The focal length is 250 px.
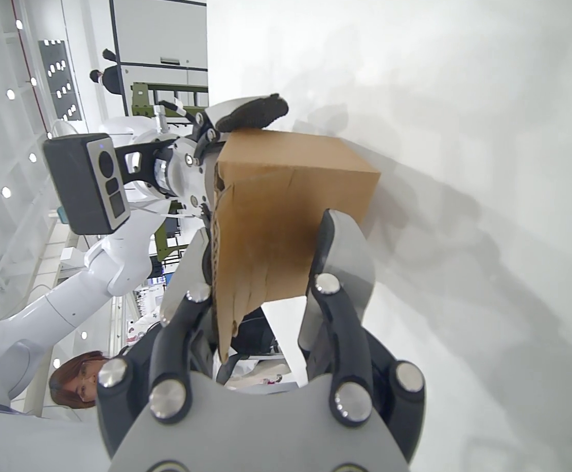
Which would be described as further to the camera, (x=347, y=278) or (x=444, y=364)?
(x=444, y=364)

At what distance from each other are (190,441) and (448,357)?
14.8cm

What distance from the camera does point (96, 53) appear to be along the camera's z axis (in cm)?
427.4

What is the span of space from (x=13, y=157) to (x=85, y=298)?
6.501 m

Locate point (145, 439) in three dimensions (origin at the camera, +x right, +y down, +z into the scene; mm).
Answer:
(-30, 44, 49)

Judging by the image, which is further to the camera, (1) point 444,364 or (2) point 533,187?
(1) point 444,364

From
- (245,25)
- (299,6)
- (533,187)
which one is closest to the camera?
(533,187)

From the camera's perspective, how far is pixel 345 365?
6.5 cm

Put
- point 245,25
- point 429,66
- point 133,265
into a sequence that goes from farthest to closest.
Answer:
point 133,265, point 245,25, point 429,66

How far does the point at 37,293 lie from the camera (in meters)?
4.259

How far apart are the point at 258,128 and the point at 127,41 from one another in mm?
1562

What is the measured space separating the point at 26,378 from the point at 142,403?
0.601 m

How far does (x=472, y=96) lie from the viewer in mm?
105

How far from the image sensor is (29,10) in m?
3.671

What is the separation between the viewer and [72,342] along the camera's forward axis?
4287 mm

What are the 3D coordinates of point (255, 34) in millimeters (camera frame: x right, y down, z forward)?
(-36, -237, 270)

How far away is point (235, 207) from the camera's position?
10.9 cm

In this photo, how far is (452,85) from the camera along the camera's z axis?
0.366ft

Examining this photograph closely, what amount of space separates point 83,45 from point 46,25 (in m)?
0.841

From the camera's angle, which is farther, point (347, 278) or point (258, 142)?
point (258, 142)

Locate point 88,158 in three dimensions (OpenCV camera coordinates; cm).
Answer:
(-13.5, -5.3, 15.3)

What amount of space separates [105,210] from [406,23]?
0.229m

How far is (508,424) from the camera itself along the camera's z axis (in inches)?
4.49
